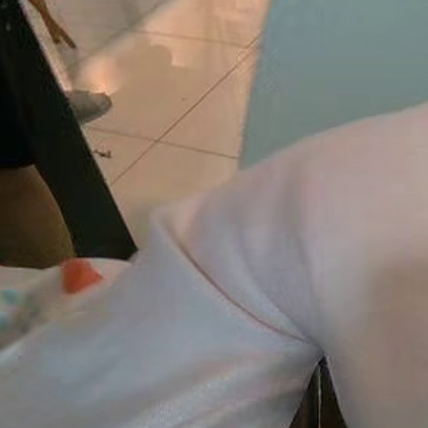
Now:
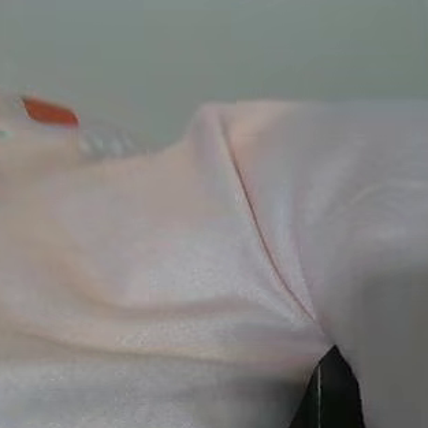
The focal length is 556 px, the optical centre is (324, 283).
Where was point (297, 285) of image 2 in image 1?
moved
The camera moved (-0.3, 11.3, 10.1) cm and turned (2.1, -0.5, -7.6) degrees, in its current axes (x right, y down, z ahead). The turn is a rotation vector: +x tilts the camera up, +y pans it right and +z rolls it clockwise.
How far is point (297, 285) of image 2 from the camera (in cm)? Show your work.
In image 1: it moved, so can't triangulate
Estimated depth ≈ 9.8 cm
